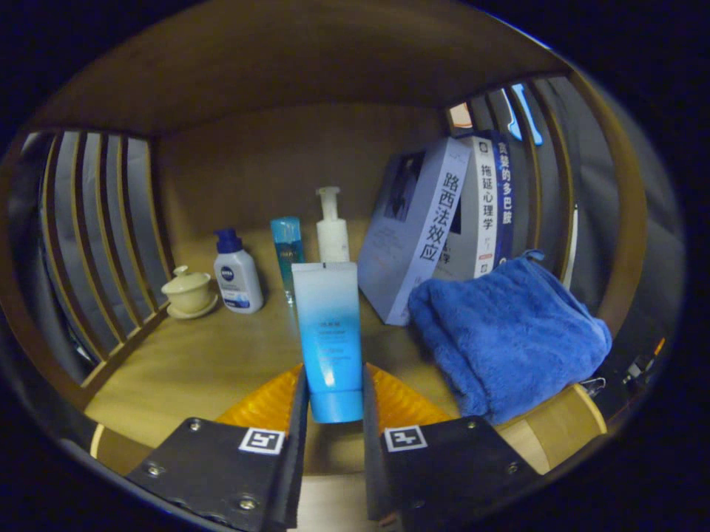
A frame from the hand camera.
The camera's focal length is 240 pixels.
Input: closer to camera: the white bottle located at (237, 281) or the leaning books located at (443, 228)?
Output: The leaning books.
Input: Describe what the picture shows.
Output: A gripper with orange finger pads is at a blue and white tube in front of a wooden shelf holding bottles, a lidded cream cup, books and a folded blue towel.
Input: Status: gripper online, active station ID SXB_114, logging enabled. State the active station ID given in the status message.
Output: The active station ID is SXB_114.
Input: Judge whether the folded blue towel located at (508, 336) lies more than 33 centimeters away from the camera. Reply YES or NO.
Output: NO.
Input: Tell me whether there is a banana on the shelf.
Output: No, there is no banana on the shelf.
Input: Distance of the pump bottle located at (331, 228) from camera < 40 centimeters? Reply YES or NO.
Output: YES.
